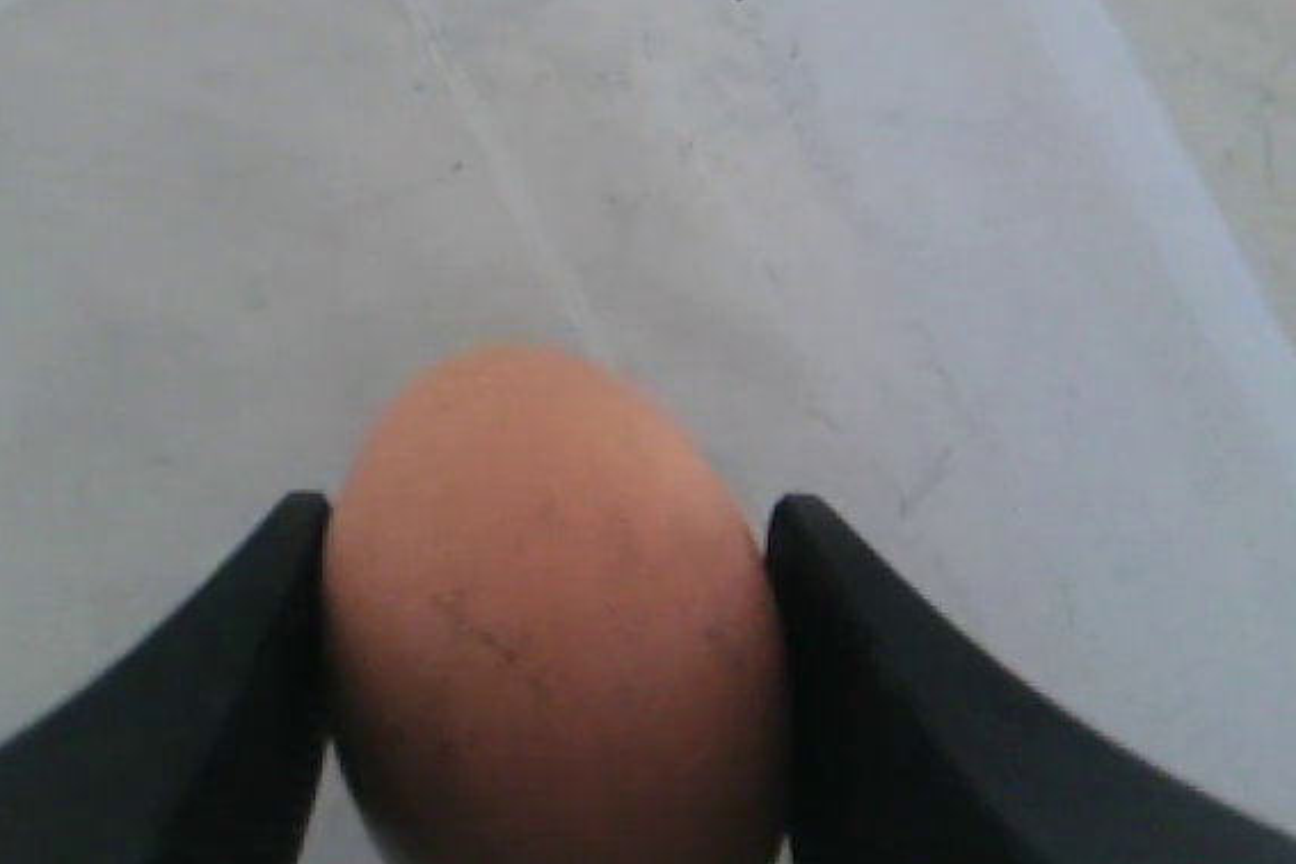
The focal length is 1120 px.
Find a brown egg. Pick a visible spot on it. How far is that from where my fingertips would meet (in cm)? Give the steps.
Where the fingertips would meet: pixel (556, 578), depth ≈ 12.0 cm
Brown egg: pixel (556, 657), depth ≈ 8.6 cm
Ahead = object depth - fingertip depth = 8.6 - 12.0 = -3.4 cm
Right of the fingertips ≈ 0.0 cm
Down from the fingertips ≈ -0.3 cm
Straight-line distance = √(ahead² + right² + down²) = √((-3.4)² + 0.0² + (-0.3)²) = 3.4 cm
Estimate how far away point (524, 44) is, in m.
0.151
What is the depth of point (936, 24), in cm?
15.4
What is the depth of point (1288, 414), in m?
0.150
